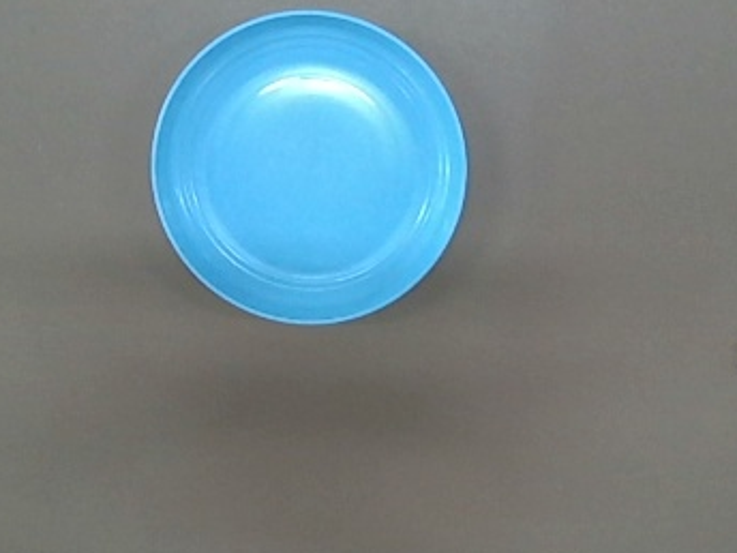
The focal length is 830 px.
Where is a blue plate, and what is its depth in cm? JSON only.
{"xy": [311, 144], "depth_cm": 53.4}
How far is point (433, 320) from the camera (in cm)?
56.9
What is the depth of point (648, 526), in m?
0.606
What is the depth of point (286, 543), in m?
0.603
